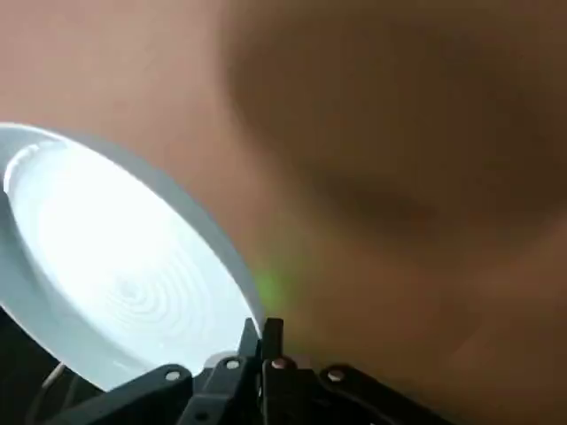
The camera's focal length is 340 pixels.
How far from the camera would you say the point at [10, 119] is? Around 0.33m
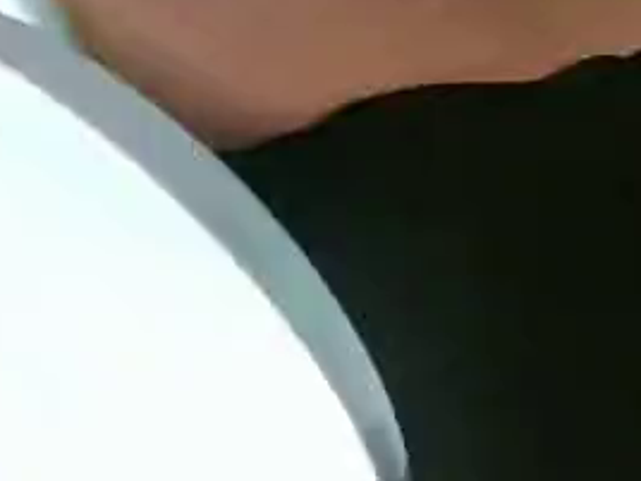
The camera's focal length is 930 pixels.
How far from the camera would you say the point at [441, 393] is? Around 0.75m
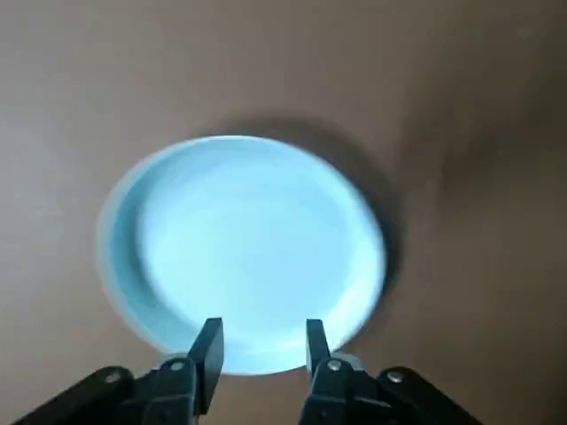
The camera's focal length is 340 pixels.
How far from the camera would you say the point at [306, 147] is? Around 0.21m
